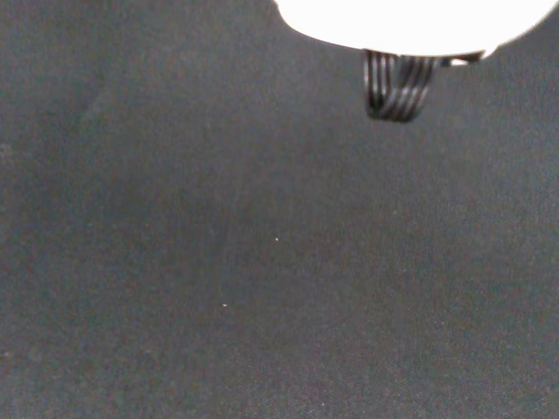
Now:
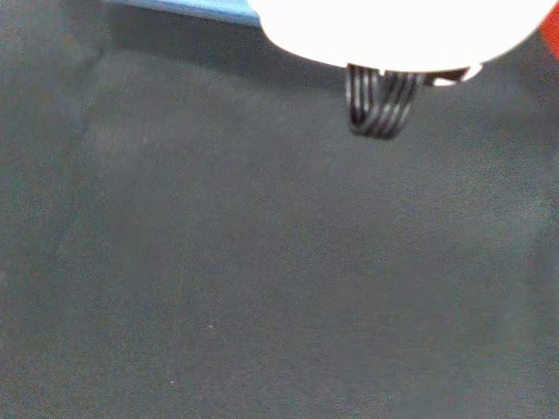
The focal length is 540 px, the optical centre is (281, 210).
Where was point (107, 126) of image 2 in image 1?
out of view
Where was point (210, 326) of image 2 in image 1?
[272, 224]
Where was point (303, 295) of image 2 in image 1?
[393, 194]
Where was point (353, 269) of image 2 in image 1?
[461, 166]
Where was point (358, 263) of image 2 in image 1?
[468, 158]
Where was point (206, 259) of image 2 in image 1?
[269, 140]
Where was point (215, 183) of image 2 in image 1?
[284, 42]
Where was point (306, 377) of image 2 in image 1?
[393, 298]
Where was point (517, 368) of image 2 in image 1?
out of view
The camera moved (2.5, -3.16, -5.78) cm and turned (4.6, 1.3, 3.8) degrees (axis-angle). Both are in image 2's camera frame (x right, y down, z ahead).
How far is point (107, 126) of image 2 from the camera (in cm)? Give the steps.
In image 1: out of view, so can't triangulate
Estimated depth ≈ 26.3 cm
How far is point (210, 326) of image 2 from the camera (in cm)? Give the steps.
In image 1: (272, 224)
Lens distortion: small
Corrected for the turn = (272, 224) rotated by (-4.6, -1.3, -3.8) degrees = (262, 269)
Shift in y = 269 - 326 = -57 px
Pixels from centre = 269 - 210 = 59 px
Depth = (focal length * move down - pixels from centre * move ahead) / shift = (540 * (-3.16) - 59 * (-5.78)) / (-57) = (-1706.4 - (-341.02)) / (-57) = -1365.38 / (-57) = 24.0 cm
